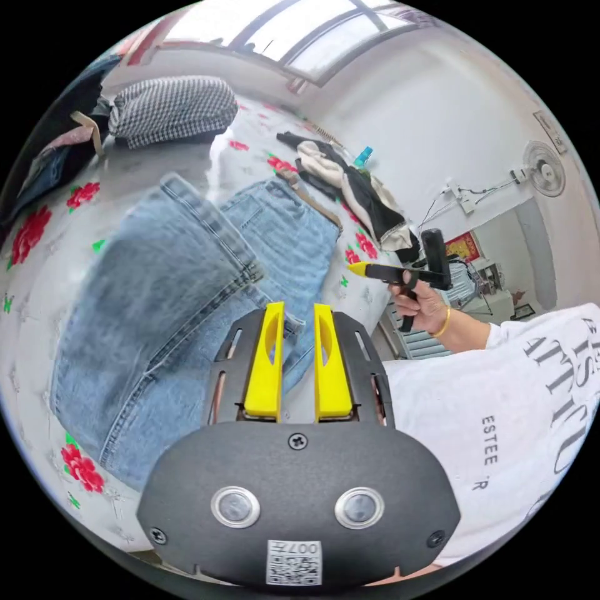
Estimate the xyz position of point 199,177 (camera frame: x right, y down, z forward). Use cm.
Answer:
(-23.2, -28.9, 29.4)

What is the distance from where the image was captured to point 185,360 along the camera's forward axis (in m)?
0.187

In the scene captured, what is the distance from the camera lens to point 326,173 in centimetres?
61.3

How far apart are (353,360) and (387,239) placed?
0.882 m

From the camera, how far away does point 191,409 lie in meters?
0.170

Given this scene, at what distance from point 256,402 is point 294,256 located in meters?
0.291

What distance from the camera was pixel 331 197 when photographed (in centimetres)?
63.0

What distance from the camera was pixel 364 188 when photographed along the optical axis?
69.9 centimetres

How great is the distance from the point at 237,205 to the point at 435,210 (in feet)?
5.680

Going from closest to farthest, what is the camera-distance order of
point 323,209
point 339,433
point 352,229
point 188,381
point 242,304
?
1. point 339,433
2. point 188,381
3. point 242,304
4. point 323,209
5. point 352,229

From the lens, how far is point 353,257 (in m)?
0.531

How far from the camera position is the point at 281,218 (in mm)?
332

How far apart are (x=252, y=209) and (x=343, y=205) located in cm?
50.8

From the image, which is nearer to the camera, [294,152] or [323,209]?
[323,209]

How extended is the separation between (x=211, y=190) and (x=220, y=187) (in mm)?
29

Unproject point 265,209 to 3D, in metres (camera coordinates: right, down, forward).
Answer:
(-0.073, -0.195, 0.319)

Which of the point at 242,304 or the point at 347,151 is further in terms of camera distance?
the point at 347,151

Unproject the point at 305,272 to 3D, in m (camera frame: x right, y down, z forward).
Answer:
(0.008, -0.063, 0.324)

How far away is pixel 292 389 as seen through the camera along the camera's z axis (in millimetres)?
257

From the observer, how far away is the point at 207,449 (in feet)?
0.129

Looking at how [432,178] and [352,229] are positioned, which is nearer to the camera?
[352,229]

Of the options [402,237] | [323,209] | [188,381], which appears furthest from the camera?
[402,237]
